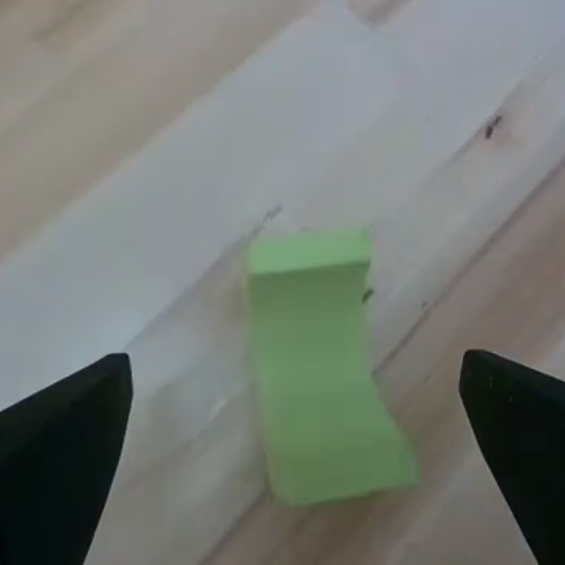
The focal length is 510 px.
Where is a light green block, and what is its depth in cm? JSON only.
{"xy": [322, 369], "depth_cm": 12.8}
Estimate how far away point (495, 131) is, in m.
0.166
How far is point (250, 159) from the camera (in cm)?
15.9
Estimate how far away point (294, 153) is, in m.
0.160
